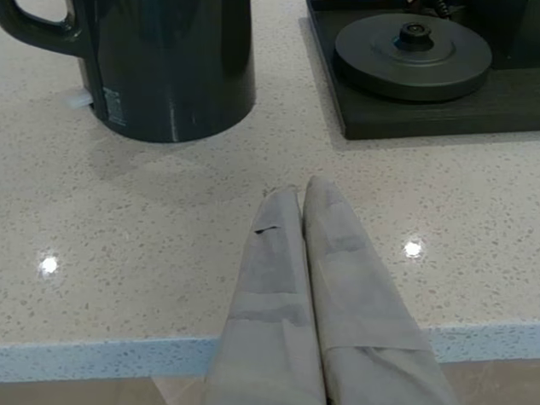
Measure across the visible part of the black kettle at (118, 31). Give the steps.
Actual size: about 17.7 cm
Edges: (4, 31), (251, 31)
Size in pixels = 251 - 4 = 247 px
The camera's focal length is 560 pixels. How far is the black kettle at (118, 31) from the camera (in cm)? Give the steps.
Distance from the camera = focal length * actual size / size in pixels = 560 * 17.7 / 247 = 40.1 cm
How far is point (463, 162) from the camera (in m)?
0.42
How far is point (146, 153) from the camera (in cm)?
43.9
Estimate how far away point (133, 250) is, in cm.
36.5
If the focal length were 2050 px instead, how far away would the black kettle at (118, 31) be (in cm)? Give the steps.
Distance from the camera = focal length * actual size / size in pixels = 2050 * 17.7 / 247 = 146.9 cm
